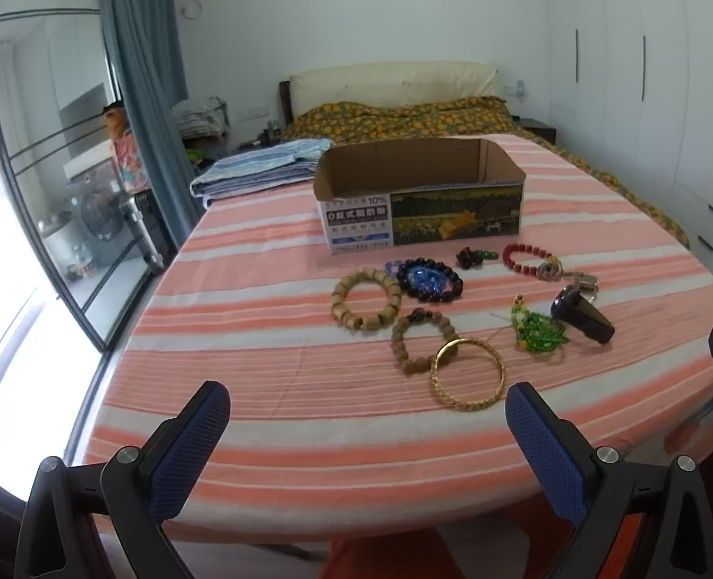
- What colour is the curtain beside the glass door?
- The curtain is blue-grey.
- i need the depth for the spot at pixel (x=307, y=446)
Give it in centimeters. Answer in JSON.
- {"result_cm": 23.6}
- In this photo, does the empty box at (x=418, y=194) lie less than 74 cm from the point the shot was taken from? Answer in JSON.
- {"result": true}
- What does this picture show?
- Two gripper fingers face a striped cloth on which several bracelets, a few small trinkets and an open cardboard box are laid out, with a bed and white cupboards behind.
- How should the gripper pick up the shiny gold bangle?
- Pinch its rim gently from a side clear of the beaded bracelet it overlaps, then lift it slowly.
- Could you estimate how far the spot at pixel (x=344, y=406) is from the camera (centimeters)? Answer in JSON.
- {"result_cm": 26.3}
